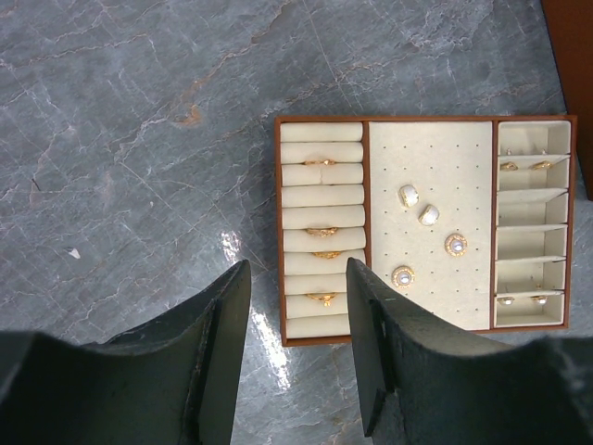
The gripper needs to line up with the round gold stud seen at x=456, y=243; what side-to-side move does that take?
=> Close to 10.9 centimetres to the right.
